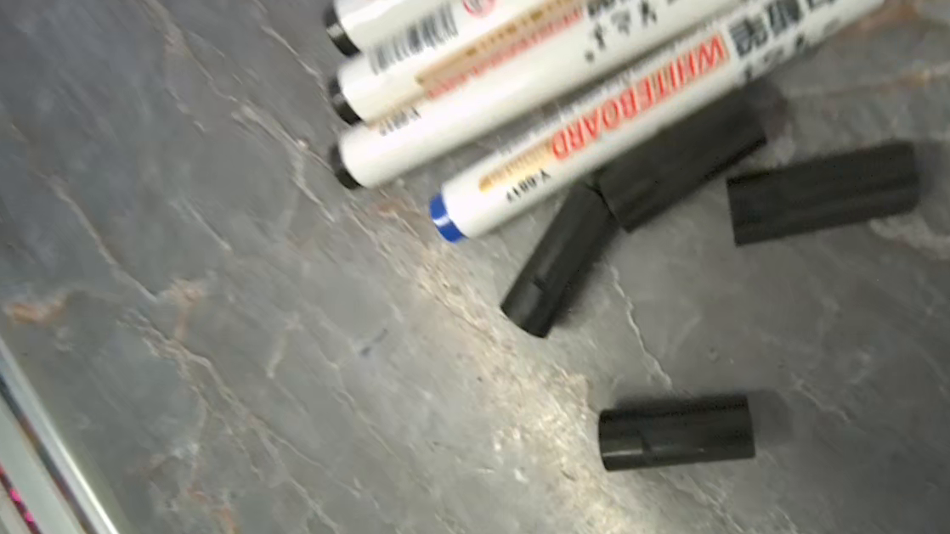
To move the cap at (654, 434) away from the middle of the image, do I slide it left or right? Right.
Would shoving the cap at (654, 434) rightward bring it closer to the middle of the picture? No.
